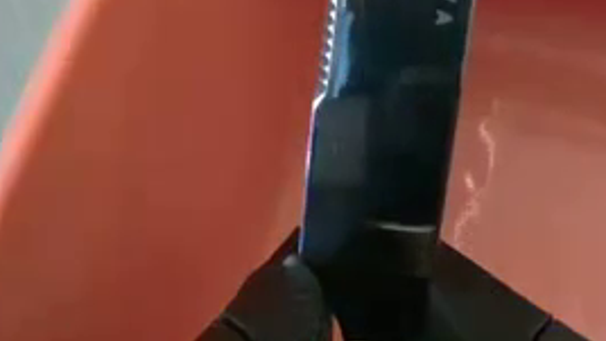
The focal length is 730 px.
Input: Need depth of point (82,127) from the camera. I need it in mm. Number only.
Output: 92
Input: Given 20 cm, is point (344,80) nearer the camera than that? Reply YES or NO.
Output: YES
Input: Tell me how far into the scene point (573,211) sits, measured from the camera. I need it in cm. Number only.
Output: 15.0
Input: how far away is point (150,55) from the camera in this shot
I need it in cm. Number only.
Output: 9.9
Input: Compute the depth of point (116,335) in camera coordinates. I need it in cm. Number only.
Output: 10.9
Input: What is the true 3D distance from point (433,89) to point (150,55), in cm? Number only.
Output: 4.2
